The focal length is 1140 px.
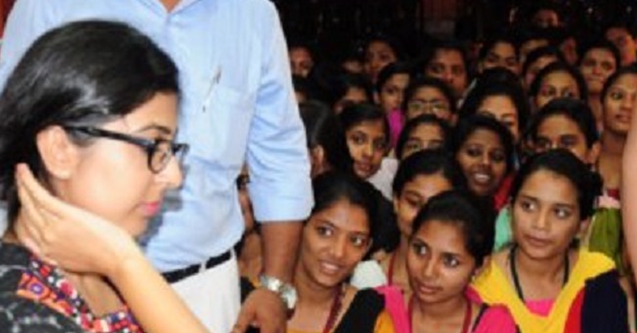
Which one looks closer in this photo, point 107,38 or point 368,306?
point 107,38

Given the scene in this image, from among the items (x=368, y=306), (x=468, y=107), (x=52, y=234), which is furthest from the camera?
(x=468, y=107)

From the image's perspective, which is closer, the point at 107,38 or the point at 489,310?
the point at 107,38

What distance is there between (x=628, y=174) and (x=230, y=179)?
2.79 ft

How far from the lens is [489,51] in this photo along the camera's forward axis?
7322 mm

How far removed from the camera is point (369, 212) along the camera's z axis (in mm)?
3105

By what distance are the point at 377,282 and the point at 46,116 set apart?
1.94 meters

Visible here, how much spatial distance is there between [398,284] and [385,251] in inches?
13.0

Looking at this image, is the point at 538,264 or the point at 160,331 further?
the point at 538,264

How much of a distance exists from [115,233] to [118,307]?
8.4 inches

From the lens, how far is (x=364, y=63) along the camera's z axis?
7.71 meters

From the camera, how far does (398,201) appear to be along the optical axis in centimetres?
357

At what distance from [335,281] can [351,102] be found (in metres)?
1.84

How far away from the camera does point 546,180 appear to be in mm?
3130

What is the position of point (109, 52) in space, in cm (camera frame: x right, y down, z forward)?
(-27, -15, 148)

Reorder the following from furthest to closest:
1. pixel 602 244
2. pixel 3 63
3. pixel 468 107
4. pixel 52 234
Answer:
pixel 468 107
pixel 602 244
pixel 3 63
pixel 52 234

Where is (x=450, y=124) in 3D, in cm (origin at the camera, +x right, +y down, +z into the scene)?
(54, -17, 473)

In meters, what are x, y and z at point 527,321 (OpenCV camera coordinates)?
(0.56, 0.42, 3.09)

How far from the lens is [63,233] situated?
142cm

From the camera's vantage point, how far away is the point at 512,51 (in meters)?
7.14

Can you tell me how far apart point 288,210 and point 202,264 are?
1.04 feet

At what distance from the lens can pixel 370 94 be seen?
5.48 m

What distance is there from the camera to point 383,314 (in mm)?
2929
